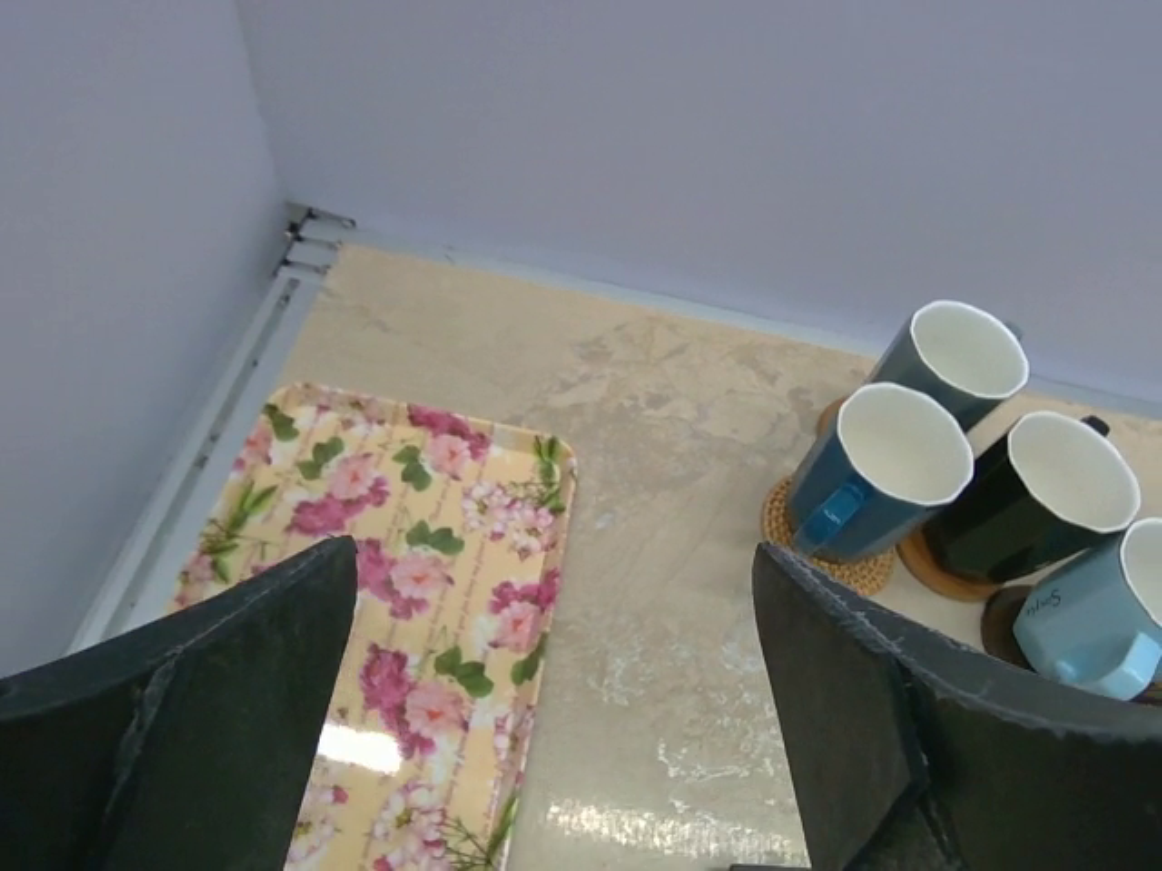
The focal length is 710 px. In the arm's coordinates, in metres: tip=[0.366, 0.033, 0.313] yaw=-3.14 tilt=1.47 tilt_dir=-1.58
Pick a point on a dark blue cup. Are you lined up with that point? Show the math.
Dark blue cup: pixel (890, 461)
Going straight down, the gripper lands at: (498, 798)
Gap right in the image ~ 0.209 m
Gap up in the image ~ 0.163 m
Image right, in the arm's axes = (cos(yaw), sin(yaw)) = (cos(-3.14), sin(-3.14)) = (-1.000, -0.002)
Image up, in the arm's axes = (-sin(yaw), cos(yaw)) = (0.002, -1.000)
Move = gap right * image right + gap up * image up = 0.209 * (-1.000, -0.002) + 0.163 * (0.002, -1.000) = (-0.209, -0.163) m
Goal = tip + move = (0.366, 0.033) + (-0.209, -0.163) = (0.157, -0.130) m
Length of the move = sqrt((-0.209)**2 + (-0.163)**2) = 0.265 m
Lined up (within 0.02 m)? 0.265 >= 0.02, so no
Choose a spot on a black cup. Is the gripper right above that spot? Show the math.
Black cup: pixel (1050, 490)
Going straight down, the gripper lands at: (498, 798)
Gap right in the image ~ 0.316 m
Gap up in the image ~ 0.157 m
Image right, in the arm's axes = (cos(yaw), sin(yaw)) = (cos(-3.14), sin(-3.14)) = (-1.000, -0.002)
Image up, in the arm's axes = (-sin(yaw), cos(yaw)) = (0.002, -1.000)
Move = gap right * image right + gap up * image up = 0.316 * (-1.000, -0.002) + 0.157 * (0.002, -1.000) = (-0.316, -0.158) m
Goal = tip + move = (0.366, 0.033) + (-0.316, -0.158) = (0.050, -0.125) m
Length of the move = sqrt((-0.316)**2 + (-0.158)**2) = 0.353 m
Lined up (within 0.02 m)? 0.353 >= 0.02, so no
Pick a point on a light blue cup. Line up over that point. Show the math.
Light blue cup: pixel (1086, 626)
Going straight down, the gripper lands at: (498, 798)
Gap right in the image ~ 0.333 m
Gap up in the image ~ 0.085 m
Image right, in the arm's axes = (cos(yaw), sin(yaw)) = (cos(-3.14), sin(-3.14)) = (-1.000, -0.002)
Image up, in the arm's axes = (-sin(yaw), cos(yaw)) = (0.002, -1.000)
Move = gap right * image right + gap up * image up = 0.333 * (-1.000, -0.002) + 0.085 * (0.002, -1.000) = (-0.333, -0.086) m
Goal = tip + move = (0.366, 0.033) + (-0.333, -0.086) = (0.033, -0.053) m
Length of the move = sqrt((-0.333)**2 + (-0.086)**2) = 0.344 m
Lined up to begin with (within 0.02 m)? 0.344 >= 0.02, so no
